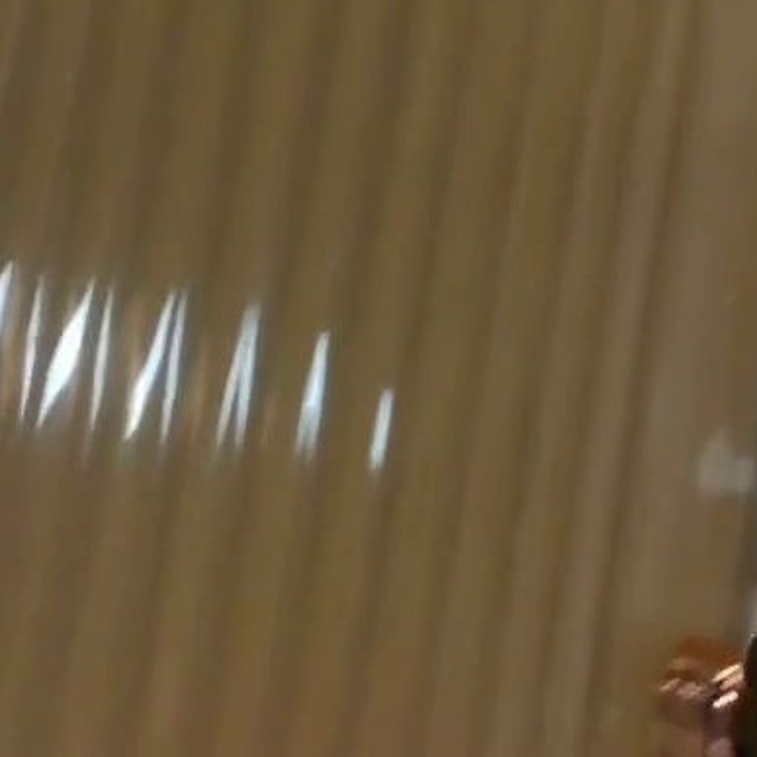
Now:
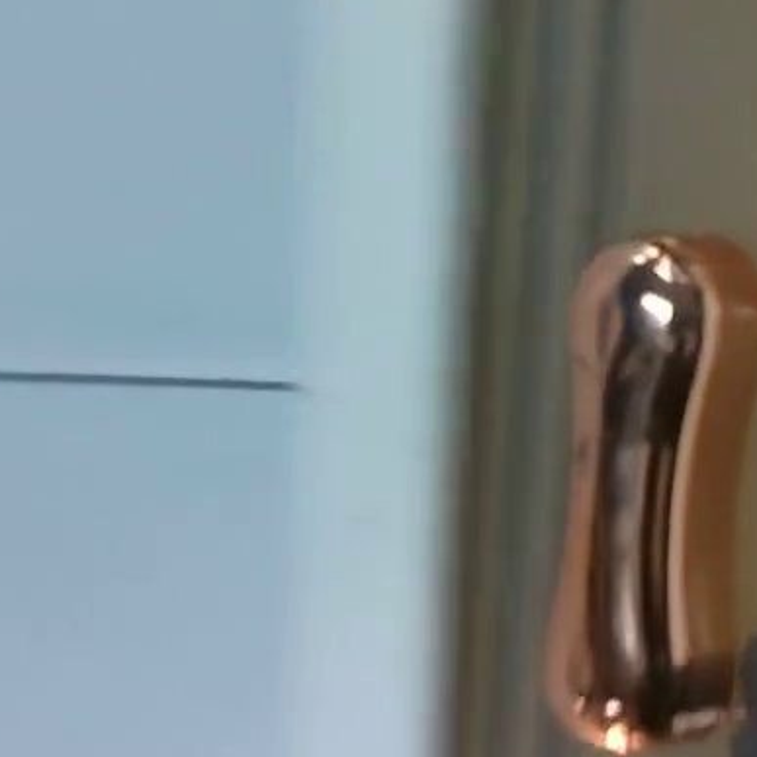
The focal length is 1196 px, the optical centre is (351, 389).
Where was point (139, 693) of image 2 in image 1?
out of view
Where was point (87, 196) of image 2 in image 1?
out of view
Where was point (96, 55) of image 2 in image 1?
out of view
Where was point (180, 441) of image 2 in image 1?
out of view
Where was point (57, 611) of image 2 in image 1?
out of view
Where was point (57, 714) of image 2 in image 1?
out of view
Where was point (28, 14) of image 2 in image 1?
out of view
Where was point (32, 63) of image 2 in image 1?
out of view
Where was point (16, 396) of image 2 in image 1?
out of view
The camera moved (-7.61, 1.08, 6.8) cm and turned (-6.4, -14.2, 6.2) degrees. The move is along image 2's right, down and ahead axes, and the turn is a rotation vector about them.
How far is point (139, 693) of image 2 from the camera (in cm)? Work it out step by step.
Same point in image 1: out of view, so can't triangulate
Depth by eye ≈ 44.2 cm
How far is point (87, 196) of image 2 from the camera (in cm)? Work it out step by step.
Same point in image 1: out of view, so can't triangulate
Depth by eye ≈ 39.5 cm
